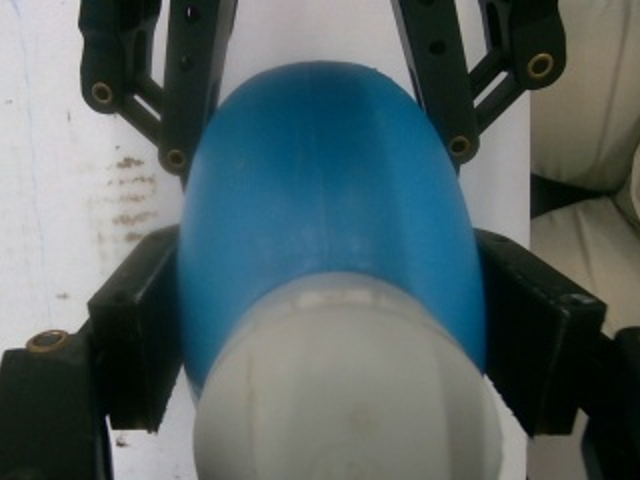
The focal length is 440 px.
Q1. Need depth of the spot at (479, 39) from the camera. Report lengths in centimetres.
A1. 25.7 centimetres

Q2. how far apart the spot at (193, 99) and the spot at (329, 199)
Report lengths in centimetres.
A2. 3.6 centimetres

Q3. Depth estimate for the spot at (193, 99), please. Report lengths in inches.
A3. 3.3 inches

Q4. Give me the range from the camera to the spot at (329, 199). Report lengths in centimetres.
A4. 7.2 centimetres

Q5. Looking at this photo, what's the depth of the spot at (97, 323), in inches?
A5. 2.7 inches

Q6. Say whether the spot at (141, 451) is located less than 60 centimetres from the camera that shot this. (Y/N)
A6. Y

